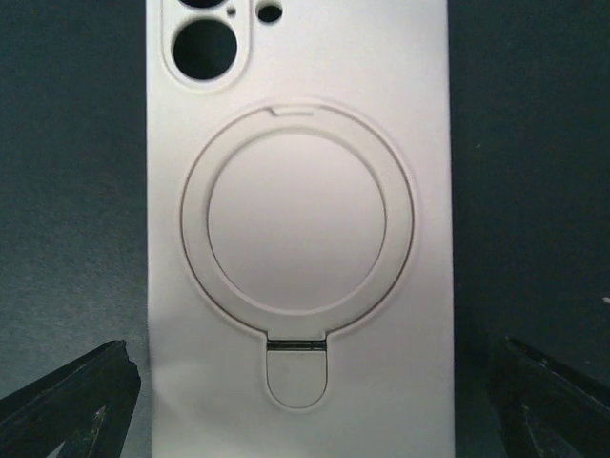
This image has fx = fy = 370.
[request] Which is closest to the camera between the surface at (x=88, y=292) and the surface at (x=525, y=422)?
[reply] the surface at (x=525, y=422)
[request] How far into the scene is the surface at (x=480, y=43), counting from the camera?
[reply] ~9.9 centimeters
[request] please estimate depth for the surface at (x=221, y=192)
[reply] ~9.1 centimeters
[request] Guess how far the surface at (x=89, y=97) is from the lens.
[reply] ~10.5 centimeters
